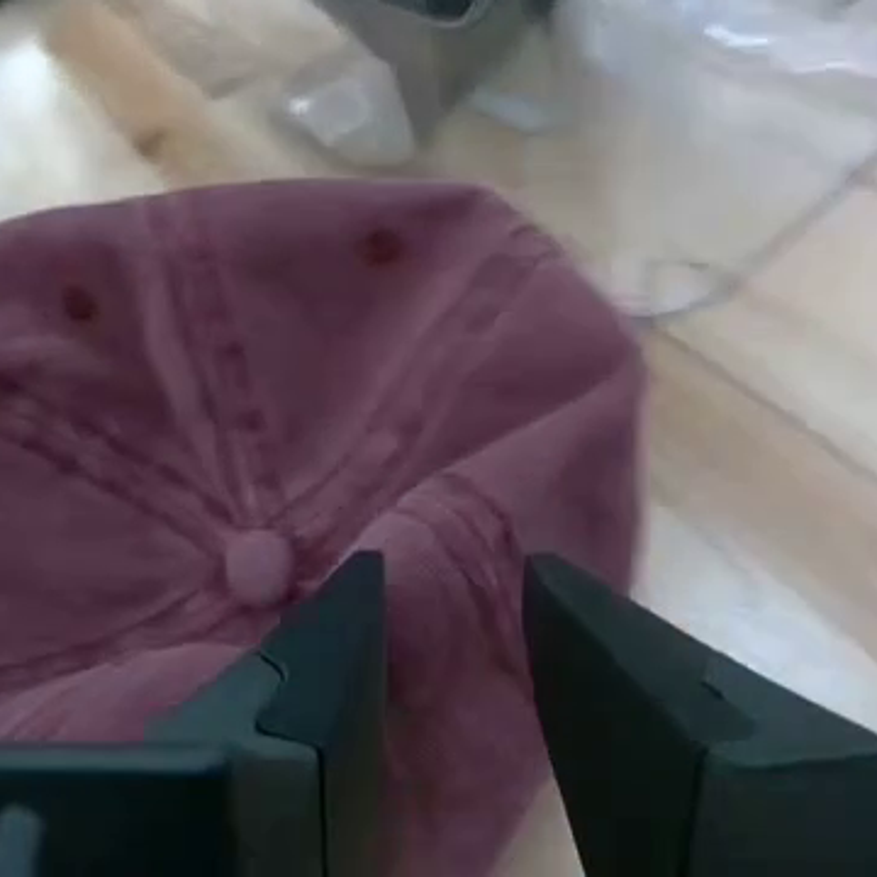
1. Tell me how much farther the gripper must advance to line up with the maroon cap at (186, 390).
Approx. 73 mm.
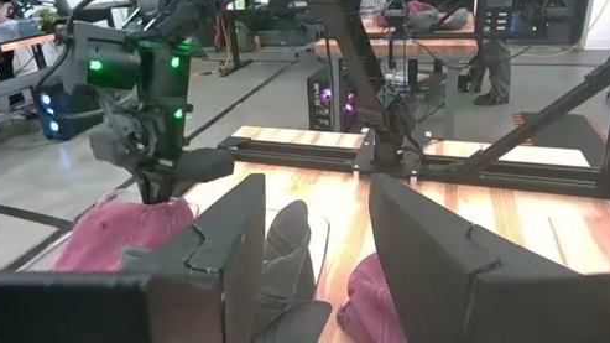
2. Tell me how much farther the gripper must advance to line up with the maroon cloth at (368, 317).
Approx. 231 mm.
